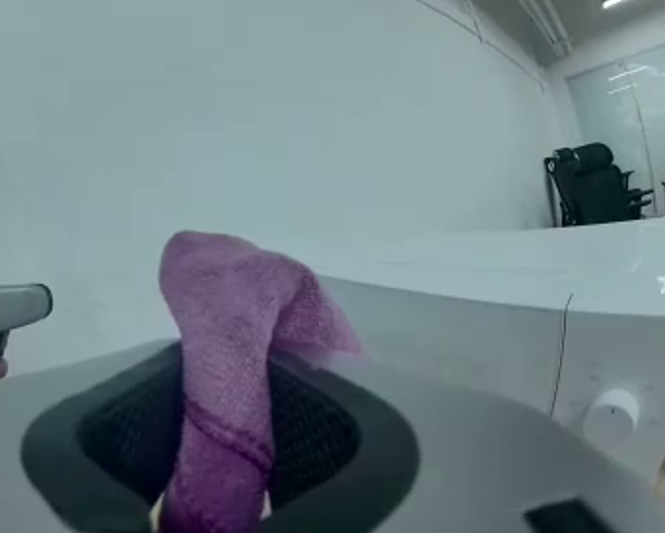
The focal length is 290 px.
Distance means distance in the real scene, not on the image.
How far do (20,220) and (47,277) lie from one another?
12.9 cm

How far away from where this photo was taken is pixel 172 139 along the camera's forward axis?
54.4 centimetres

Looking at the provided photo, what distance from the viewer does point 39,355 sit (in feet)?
1.313

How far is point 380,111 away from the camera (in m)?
1.036

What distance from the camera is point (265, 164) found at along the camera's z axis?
0.718 metres

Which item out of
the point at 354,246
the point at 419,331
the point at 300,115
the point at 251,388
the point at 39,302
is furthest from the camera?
the point at 354,246

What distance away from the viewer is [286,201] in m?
0.771

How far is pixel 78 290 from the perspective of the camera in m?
0.447

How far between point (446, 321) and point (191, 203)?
551 millimetres

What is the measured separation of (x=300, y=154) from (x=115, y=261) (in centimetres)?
56.4

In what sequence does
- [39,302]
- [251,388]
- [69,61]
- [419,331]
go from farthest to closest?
1. [69,61]
2. [419,331]
3. [39,302]
4. [251,388]

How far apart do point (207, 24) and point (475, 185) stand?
4.951ft

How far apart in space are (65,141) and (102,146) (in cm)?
8.2

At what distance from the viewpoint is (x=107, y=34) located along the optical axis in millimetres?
396

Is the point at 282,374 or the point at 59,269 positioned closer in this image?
the point at 282,374

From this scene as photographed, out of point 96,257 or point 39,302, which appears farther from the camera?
point 96,257

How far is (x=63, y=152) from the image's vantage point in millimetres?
386

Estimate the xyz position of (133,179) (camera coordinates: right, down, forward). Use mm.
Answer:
(-411, -172, 497)

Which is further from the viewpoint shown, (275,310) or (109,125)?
(109,125)

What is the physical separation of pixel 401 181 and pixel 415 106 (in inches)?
15.40

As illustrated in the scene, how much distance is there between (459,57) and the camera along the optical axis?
159.3 centimetres

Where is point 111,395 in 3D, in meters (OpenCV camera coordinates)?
(-0.050, 0.035, 0.058)

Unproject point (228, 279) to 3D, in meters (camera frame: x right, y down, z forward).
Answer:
(-0.037, 0.005, 0.102)
